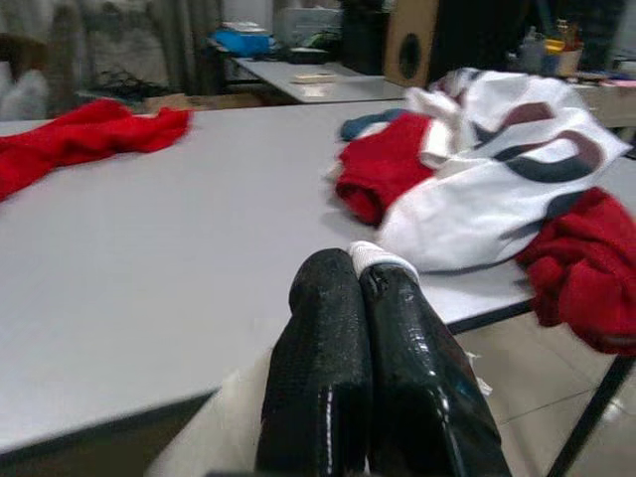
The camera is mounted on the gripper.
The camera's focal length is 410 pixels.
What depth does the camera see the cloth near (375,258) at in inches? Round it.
3
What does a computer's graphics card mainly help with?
Drawing images and video on the screen.
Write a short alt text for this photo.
A wrist-camera view of a black gripper in a cluttered room.
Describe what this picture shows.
A black gripper reaches over a pale table with crumpled red and white fabric on it, and more tables and assorted items are in the background.
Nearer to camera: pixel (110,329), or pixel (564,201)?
pixel (110,329)
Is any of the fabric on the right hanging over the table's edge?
Yes, some red fabric is.
